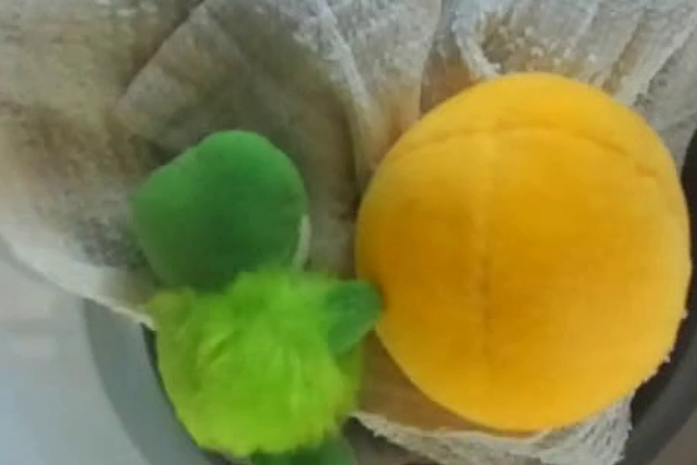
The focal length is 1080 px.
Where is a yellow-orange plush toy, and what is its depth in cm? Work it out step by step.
Location: (523, 225)
Endpoints: (471, 88), (584, 419)
Size in pixels = √((584 − 471)² + (419 − 88)²) = 350 px
Real size ≈ 6.0 cm
Distance = focal length × real size / size in pixels = 1080 × 6.0 / 350 = 18.5 cm
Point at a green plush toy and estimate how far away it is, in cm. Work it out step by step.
Location: (260, 324)
Endpoints: (155, 336), (378, 297)
Size in pixels = √((378 − 155)² + (336 − 297)²) = 226 px
Real size ≈ 4.1 cm
Distance = focal length × real size / size in pixels = 1080 × 4.1 / 226 = 19.6 cm
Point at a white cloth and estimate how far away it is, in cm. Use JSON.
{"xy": [129, 21], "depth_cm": 20.2}
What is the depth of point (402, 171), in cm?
18.8
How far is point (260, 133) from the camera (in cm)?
20.6
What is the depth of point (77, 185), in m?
0.23
